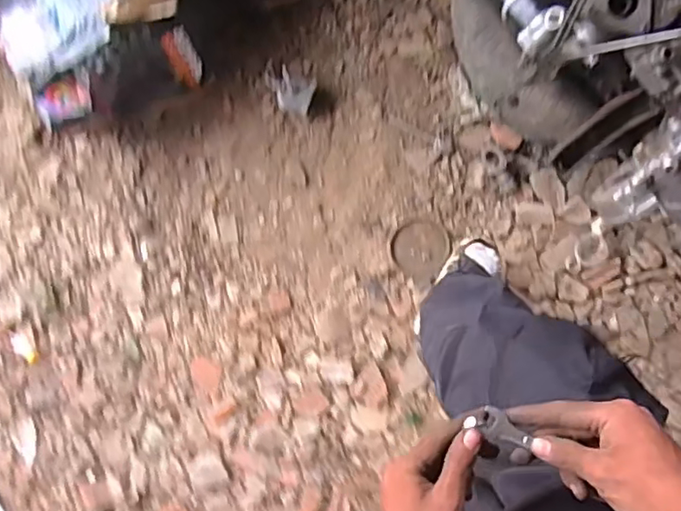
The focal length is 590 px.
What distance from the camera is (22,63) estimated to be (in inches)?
49.14

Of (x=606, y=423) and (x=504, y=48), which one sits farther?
(x=504, y=48)

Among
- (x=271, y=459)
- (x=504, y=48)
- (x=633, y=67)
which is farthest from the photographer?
(x=271, y=459)

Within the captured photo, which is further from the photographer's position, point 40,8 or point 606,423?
point 40,8

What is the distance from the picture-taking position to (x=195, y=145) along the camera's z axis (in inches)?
56.05

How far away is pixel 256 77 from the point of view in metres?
1.40

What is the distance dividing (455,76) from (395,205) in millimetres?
322

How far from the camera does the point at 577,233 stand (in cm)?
133.3

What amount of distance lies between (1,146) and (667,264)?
1.58 m

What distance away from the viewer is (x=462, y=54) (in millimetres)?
1309

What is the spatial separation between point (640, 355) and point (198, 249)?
3.468 feet

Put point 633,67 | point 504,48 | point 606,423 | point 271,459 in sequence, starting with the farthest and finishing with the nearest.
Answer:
point 271,459, point 504,48, point 633,67, point 606,423

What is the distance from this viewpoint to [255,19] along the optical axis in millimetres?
1370

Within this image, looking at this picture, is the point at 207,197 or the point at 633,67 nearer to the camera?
the point at 633,67

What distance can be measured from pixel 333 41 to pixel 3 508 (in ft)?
4.40

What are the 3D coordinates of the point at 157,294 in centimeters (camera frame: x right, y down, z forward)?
(-42.3, 9.4, 141.7)

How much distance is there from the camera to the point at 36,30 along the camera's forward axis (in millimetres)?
1250

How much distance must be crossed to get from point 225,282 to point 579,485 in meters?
1.08

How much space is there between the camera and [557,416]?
0.45 meters

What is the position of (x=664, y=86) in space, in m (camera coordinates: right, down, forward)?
(0.522, -0.269, 0.934)

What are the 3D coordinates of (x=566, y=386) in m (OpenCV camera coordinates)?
(0.273, 0.158, 0.689)

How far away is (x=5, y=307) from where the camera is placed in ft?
4.78

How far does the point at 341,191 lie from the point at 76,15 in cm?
63.1
